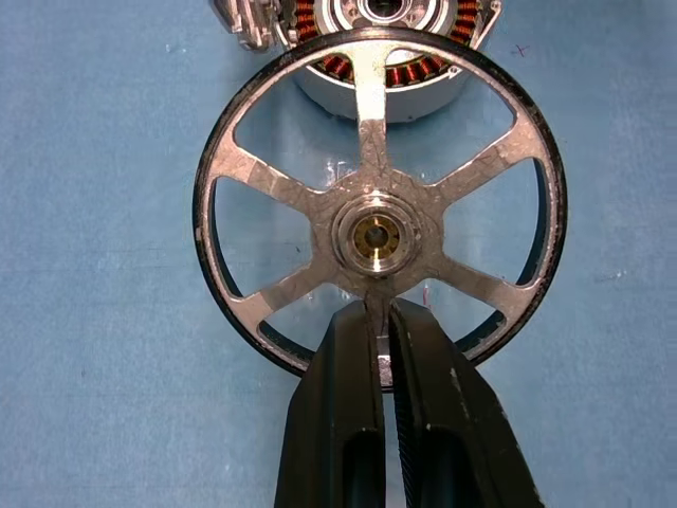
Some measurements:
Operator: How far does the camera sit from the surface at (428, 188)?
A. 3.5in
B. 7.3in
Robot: A
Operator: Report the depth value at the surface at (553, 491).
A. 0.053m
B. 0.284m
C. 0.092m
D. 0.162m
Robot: D
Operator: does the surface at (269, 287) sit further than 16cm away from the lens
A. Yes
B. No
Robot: B
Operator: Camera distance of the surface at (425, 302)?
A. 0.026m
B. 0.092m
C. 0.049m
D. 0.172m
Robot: D
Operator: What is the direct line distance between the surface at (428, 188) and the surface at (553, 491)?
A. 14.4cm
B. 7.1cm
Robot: A
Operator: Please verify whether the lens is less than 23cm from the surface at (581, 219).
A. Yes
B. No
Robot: A
